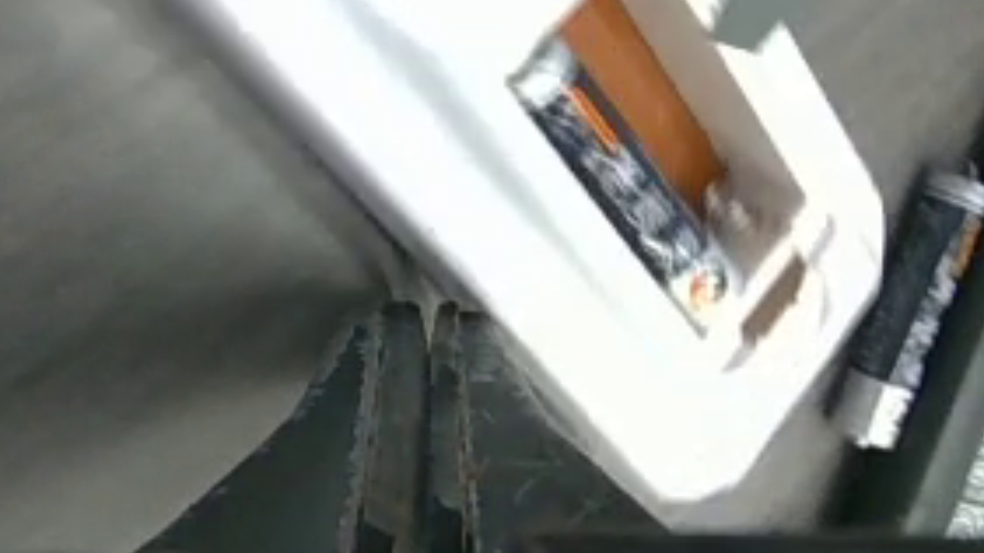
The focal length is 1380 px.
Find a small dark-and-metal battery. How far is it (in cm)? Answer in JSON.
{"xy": [933, 246], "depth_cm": 20.5}
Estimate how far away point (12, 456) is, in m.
0.132
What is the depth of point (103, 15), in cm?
12.6
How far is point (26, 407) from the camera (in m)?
0.131
